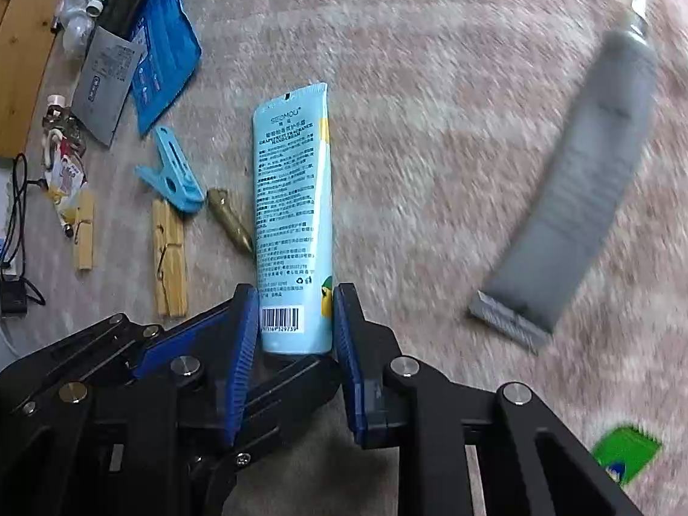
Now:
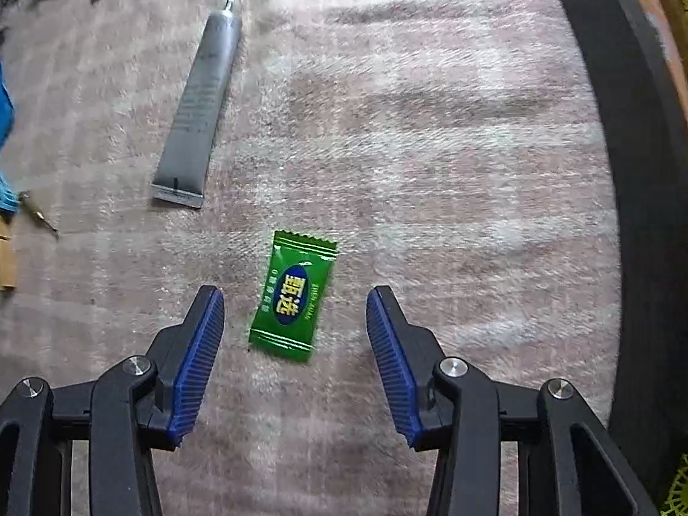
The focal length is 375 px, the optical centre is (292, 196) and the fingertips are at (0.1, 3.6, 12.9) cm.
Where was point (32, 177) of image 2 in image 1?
[232, 172]
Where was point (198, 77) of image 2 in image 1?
[593, 144]
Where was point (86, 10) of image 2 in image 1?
out of view
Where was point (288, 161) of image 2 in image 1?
[668, 329]
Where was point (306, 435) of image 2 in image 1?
out of view
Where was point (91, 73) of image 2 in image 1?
[354, 33]
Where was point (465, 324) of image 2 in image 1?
out of view
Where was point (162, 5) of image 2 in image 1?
out of view
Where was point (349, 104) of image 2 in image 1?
out of view
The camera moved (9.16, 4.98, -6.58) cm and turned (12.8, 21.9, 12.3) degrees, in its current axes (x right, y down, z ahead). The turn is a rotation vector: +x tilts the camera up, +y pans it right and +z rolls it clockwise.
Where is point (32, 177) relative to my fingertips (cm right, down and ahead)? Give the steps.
In image 1: (232, 172)
Lens distortion: large, but it mostly cancels out here
Corrected for the turn = (232, 172) rotated by (-12.8, -21.9, -12.3) degrees = (70, 293)
Disparity in y = 293 - 177 = 116 px
Pixels from centre = 293 - 196 = 97 px
Depth = (focal length * move down - pixels from centre * move ahead) / disparity = (375 * 4.98 - 97 * (-6.58)) / 116 = (1867.5 - (-638.26)) / 116 = 2505.76 / 116 = 21.6 cm
Right of the camera: about -18.2 cm
Down from the camera: about -1.3 cm
From the fingertips = (right, down, depth) - fingertips = (-18.2, -1.3, 21.6) - (0.1, 3.6, 12.9) = (-18.3, -4.9, 8.7) cm
Between the fingers? no
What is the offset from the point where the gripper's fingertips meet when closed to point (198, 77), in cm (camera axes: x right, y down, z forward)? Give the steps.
In image 1: (593, 144)
Lens distortion: too large to triangulate
Depth by eye: about 17.4 cm
Right of the camera: about -4.6 cm
Down from the camera: about -5.9 cm
From the fingertips = (right, down, depth) - fingertips = (-4.6, -5.9, 17.4) - (0.1, 3.6, 12.9) = (-4.7, -9.5, 4.5) cm
Between the fingers? no
